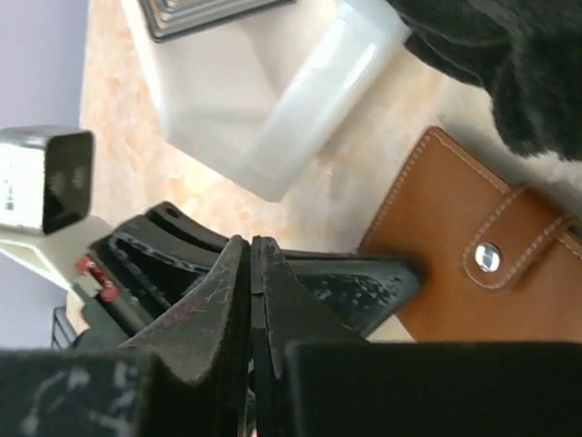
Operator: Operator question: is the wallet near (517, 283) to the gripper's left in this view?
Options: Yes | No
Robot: No
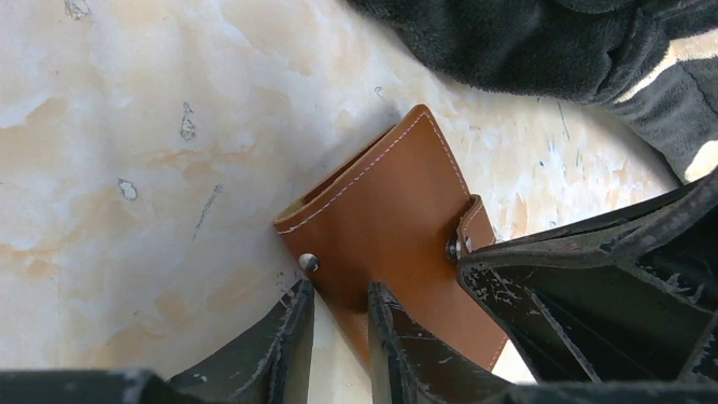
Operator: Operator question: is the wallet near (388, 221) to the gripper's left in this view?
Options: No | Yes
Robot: No
